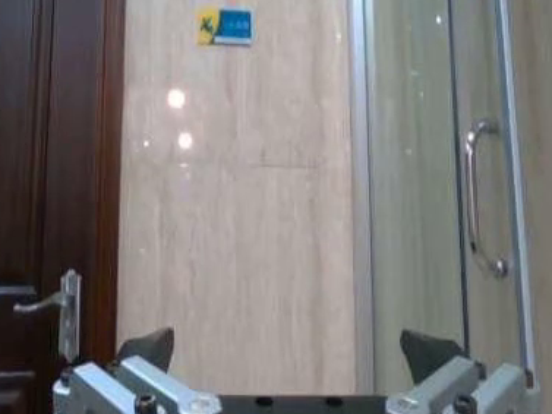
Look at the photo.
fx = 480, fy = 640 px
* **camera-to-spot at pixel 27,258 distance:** 103 centimeters
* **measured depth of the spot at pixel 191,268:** 98 centimeters
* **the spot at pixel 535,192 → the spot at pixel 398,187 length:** 33 centimeters
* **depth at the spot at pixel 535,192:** 108 centimeters
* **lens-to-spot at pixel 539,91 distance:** 114 centimeters
